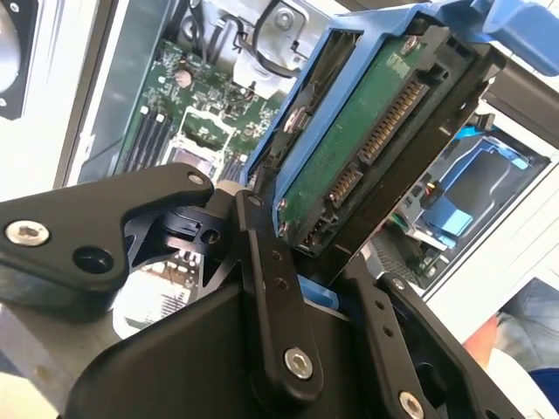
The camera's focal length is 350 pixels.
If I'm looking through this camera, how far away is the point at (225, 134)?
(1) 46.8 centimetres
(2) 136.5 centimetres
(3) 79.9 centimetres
1
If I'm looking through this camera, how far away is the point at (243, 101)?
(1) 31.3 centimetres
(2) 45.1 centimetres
2
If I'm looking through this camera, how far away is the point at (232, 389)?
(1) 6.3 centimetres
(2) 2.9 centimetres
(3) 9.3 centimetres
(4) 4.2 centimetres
1
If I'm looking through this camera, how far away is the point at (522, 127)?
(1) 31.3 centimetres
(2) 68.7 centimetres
1
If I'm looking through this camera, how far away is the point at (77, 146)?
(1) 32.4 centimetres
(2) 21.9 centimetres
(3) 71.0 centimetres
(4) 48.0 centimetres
1
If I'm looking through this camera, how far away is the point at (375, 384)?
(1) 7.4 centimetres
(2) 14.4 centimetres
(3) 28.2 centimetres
1
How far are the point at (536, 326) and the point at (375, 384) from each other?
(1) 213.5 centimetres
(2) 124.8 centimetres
2
